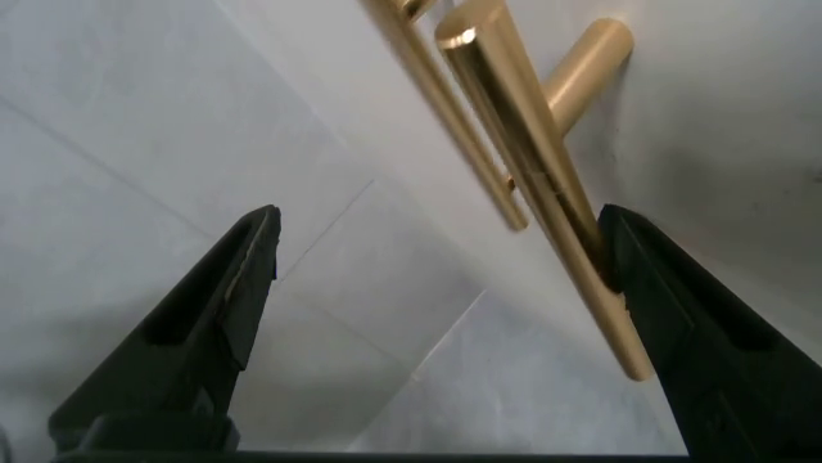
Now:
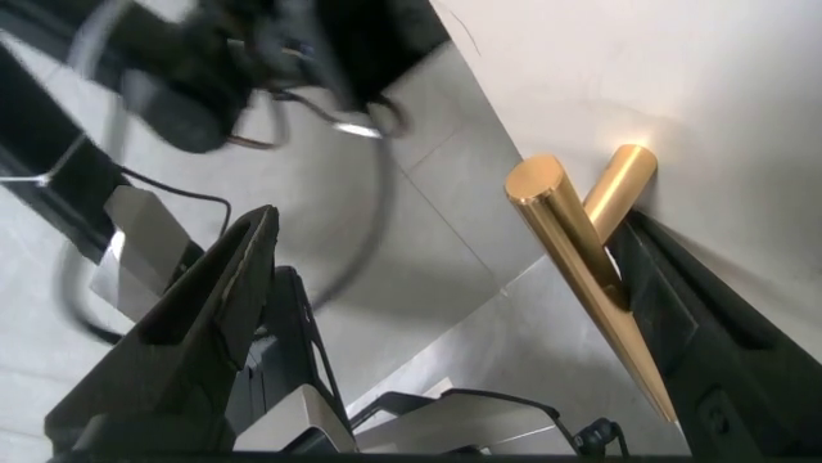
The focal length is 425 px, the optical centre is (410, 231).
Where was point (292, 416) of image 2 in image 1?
out of view
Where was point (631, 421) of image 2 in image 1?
out of view
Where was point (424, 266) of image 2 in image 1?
[321, 374]
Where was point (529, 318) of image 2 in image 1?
[443, 404]
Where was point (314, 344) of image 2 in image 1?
out of view
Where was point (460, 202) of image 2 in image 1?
[346, 303]
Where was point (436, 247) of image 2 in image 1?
[330, 352]
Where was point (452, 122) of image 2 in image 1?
[320, 228]
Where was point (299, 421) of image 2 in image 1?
out of view
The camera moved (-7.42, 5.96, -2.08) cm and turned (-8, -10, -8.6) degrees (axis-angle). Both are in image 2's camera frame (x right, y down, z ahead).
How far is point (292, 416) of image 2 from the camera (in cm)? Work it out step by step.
In image 1: out of view, so can't triangulate
Depth ≈ 51.8 cm
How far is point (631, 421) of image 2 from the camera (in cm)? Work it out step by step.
In image 1: out of view, so can't triangulate
Depth ≈ 65.9 cm
